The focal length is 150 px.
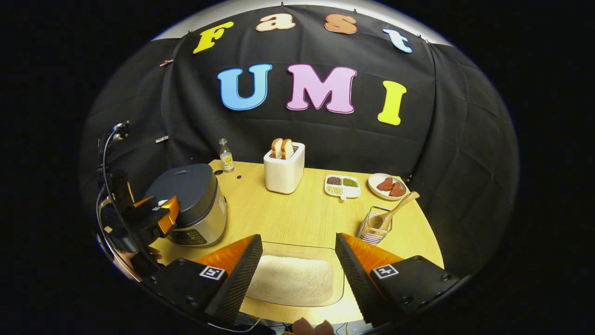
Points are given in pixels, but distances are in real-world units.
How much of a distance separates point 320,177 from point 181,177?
584 millimetres

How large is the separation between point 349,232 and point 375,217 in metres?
0.10

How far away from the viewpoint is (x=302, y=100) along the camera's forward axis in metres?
0.70

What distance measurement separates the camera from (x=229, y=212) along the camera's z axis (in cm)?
47.6

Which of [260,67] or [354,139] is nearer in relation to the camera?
[260,67]

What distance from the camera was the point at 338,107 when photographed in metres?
0.72

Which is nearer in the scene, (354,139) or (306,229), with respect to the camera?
(306,229)

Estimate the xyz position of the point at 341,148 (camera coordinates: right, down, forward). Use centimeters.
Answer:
(25.2, -15.3, 84.3)

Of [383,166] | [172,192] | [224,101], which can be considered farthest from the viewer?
[383,166]

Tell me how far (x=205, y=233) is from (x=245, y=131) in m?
0.68

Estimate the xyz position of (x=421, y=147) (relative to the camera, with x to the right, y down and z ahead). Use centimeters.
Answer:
(87.5, -19.8, 78.7)

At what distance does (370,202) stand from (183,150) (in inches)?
47.52

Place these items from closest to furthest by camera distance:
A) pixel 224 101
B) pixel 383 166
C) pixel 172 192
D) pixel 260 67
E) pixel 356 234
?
pixel 172 192 → pixel 356 234 → pixel 260 67 → pixel 224 101 → pixel 383 166

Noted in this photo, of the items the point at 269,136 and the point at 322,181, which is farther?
the point at 269,136

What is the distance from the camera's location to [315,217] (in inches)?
18.77

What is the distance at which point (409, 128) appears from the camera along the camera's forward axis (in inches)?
28.76

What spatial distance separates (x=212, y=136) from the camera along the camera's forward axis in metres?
0.80

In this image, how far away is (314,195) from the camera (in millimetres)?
588

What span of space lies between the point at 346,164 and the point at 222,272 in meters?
0.91

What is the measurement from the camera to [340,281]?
25.8 centimetres

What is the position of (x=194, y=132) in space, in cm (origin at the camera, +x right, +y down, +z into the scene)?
(-69.6, -29.2, 78.1)

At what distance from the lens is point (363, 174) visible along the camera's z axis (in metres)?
0.75

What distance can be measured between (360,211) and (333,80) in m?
0.72
